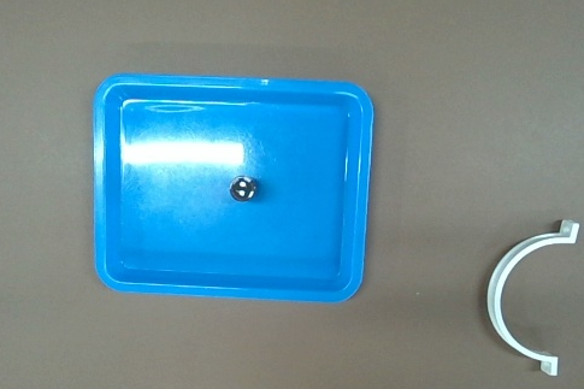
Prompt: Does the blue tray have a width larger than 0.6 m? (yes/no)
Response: no

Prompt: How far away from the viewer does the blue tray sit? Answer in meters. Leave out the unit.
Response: 0.591

